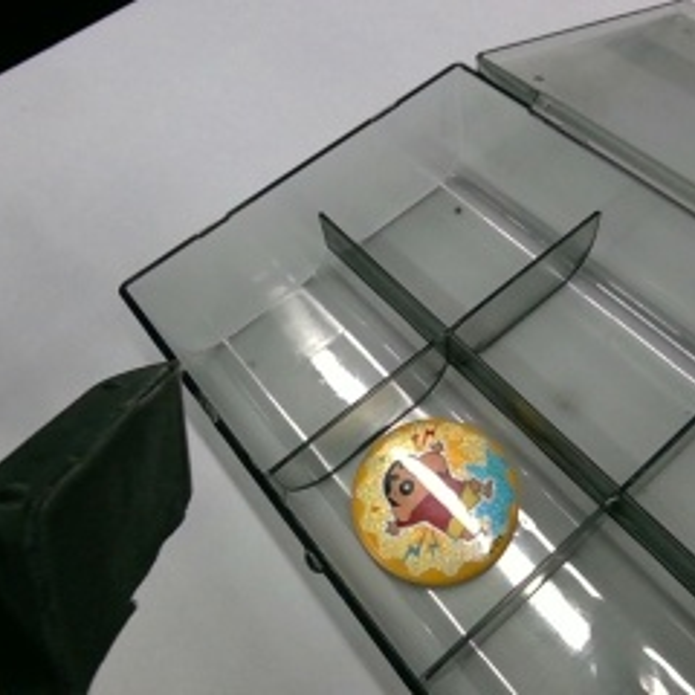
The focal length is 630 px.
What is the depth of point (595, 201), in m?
0.18
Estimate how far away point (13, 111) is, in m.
0.29
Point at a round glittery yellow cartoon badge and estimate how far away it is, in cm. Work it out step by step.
Location: (435, 499)
Edge pixels: (354, 502), (516, 502)
Apparent size = 516 - 354 = 162 px
Physical size ≈ 4.2 cm
Distance = focal length · physical size / apparent size = 630 · 4.2 / 162 = 16.3 cm
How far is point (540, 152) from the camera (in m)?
0.19
